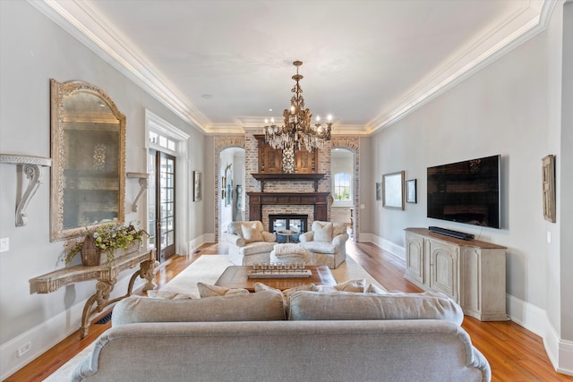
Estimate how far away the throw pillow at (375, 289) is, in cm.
173.2
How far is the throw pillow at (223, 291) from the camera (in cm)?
171.5
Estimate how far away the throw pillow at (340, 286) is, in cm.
180.1
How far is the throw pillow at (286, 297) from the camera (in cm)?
176.0
